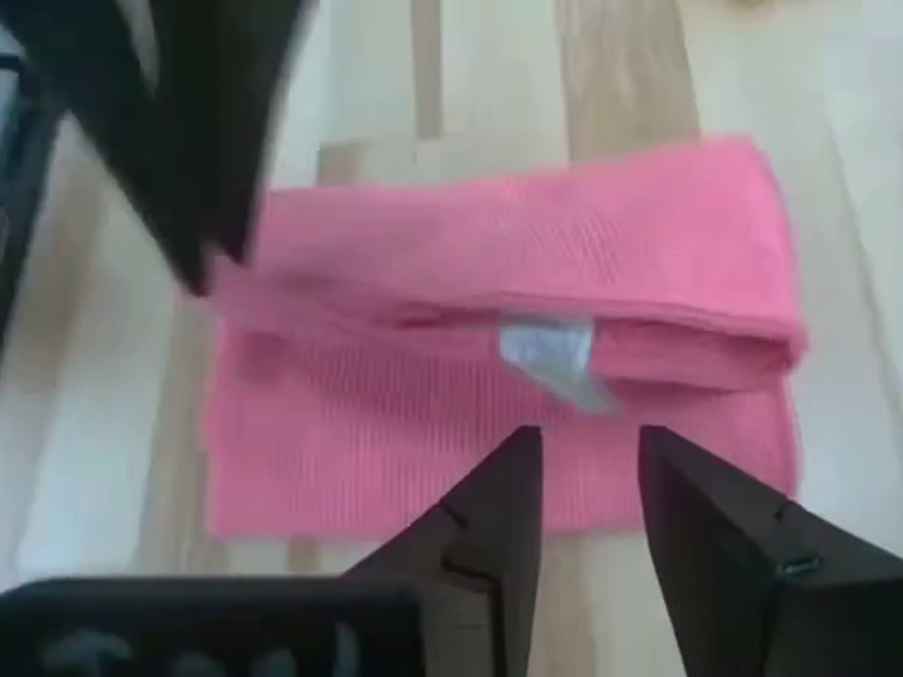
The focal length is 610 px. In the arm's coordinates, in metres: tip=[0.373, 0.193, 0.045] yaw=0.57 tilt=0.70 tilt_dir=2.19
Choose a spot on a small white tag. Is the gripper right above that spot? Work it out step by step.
Small white tag: pixel (544, 345)
Going straight down, the gripper lands at: (580, 483)
Error right in the picture ≈ -0.009 m
Error up in the picture ≈ 0.023 m
Picture right, in the arm's axes = (cos(yaw), sin(yaw)) = (cos(0.57), sin(0.57)) = (0.842, 0.540)
Picture up, in the arm's axes = (-sin(yaw), cos(yaw)) = (-0.540, 0.842)
Move = error right × picture right + error up × picture up = -0.009 × (0.842, 0.540) + 0.023 × (-0.540, 0.842) = (-0.020, 0.015) m
Target = tip + move = (0.373, 0.193) + (-0.020, 0.015) = (0.353, 0.208) m
Length of the move = √((-0.020)² + 0.015²) = 0.025 m
Lined up (within 0.02 m)? 0.025 ≥ 0.02, so no
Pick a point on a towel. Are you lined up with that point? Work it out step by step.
Towel: pixel (369, 395)
Going straight down, the gripper lands at: (580, 483)
Error right in the picture ≈ -0.061 m
Error up in the picture ≈ 0.025 m
Picture right, in the arm's axes = (cos(yaw), sin(yaw)) = (cos(0.57), sin(0.57)) = (0.842, 0.540)
Picture up, in the arm's axes = (-sin(yaw), cos(yaw)) = (-0.540, 0.842)
Move = error right × picture right + error up × picture up = -0.061 × (0.842, 0.540) + 0.025 × (-0.540, 0.842) = (-0.065, -0.012) m
Target = tip + move = (0.373, 0.193) + (-0.065, -0.012) = (0.308, 0.181) m
Length of the move = √((-0.065)² + (-0.012)²) = 0.066 m
Lined up (within 0.02 m)? 0.066 ≥ 0.02, so no
